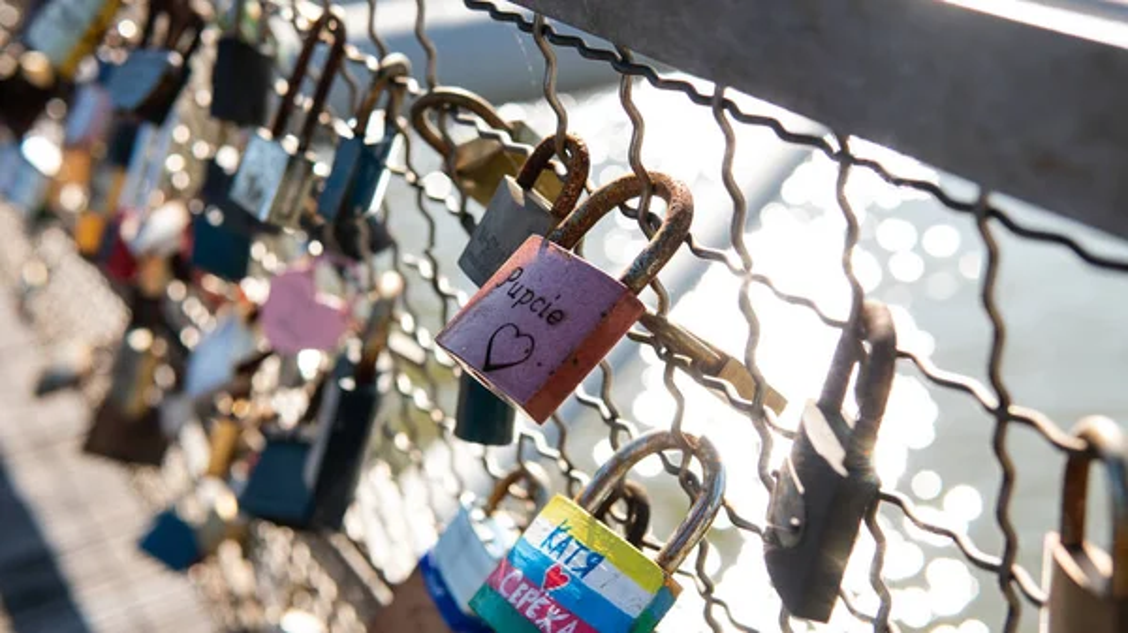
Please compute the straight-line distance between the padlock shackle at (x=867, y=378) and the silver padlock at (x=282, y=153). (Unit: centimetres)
~29.9 centimetres.
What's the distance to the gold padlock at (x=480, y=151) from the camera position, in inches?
~24.7 inches.
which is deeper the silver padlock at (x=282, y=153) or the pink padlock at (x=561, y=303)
The silver padlock.
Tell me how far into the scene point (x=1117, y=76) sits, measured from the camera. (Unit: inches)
~15.6 inches.
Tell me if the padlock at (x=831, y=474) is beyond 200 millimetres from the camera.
Yes.
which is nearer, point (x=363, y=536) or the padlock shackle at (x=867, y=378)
The padlock shackle at (x=867, y=378).
